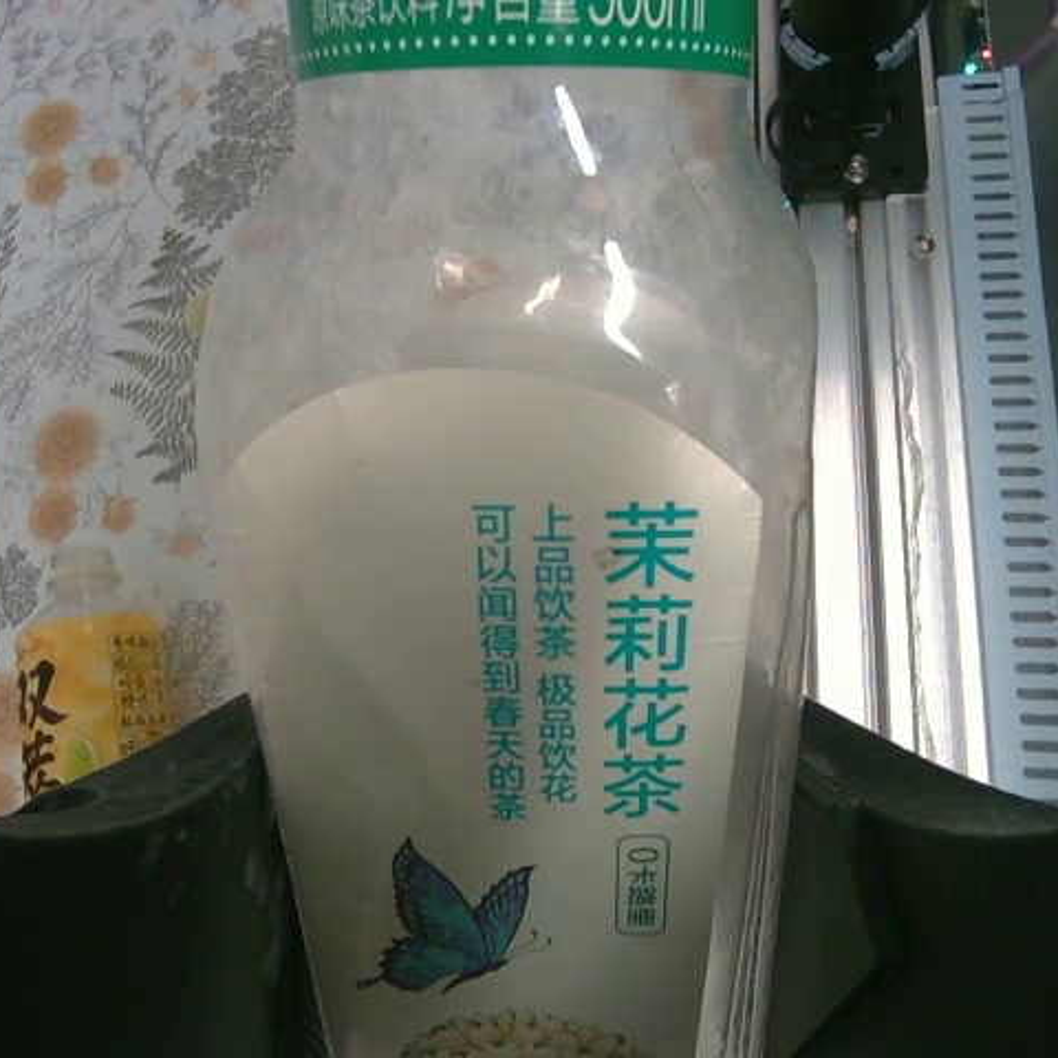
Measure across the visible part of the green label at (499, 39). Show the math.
Physical size ≈ 3.9 cm
Edge pixels: (294, 39), (752, 39)
Size in the image = 752 − 294 = 458 px
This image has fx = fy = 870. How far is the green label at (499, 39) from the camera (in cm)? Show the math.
Depth = focal length × physical size ÷ size in the image = 870 × 3.9 ÷ 458 = 7.4 cm
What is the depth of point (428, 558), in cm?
6.7
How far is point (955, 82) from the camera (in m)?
0.443
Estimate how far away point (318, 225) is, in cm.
7.1
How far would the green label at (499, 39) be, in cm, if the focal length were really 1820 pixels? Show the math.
Depth = focal length × physical size ÷ size in the image = 1820 × 3.9 ÷ 458 = 15.5 cm
